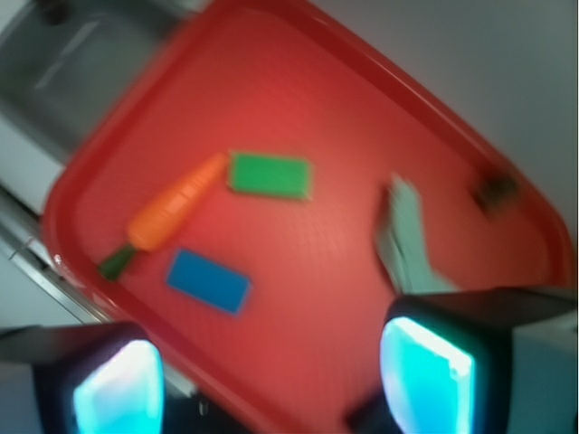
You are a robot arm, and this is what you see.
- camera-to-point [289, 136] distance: 9 inches
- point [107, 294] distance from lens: 8 inches
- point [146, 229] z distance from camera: 8 inches
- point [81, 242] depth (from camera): 9 inches
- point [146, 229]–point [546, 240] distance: 13 inches
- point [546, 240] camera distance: 10 inches
